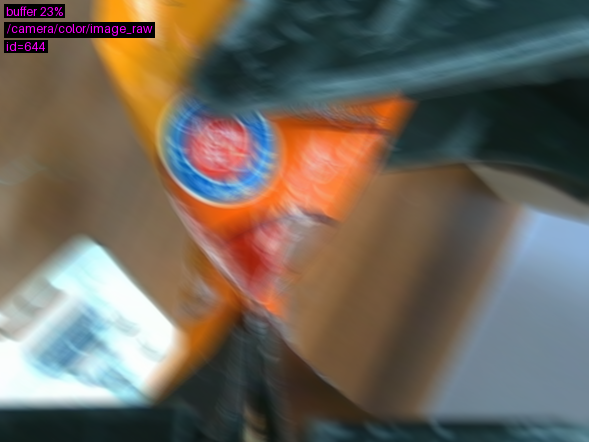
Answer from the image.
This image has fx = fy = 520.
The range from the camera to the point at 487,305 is 63.5 centimetres.
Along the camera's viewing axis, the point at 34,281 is 25.8 centimetres out.
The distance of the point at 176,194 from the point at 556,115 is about 12.8 centimetres.
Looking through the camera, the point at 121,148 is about 27.4 centimetres away.
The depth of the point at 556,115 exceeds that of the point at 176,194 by 5.7 centimetres.
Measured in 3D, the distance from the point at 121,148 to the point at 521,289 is 51.8 centimetres.
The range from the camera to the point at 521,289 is 62.4 centimetres.
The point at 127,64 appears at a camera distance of 11.2 centimetres.
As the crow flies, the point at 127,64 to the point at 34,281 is 18.9 centimetres.
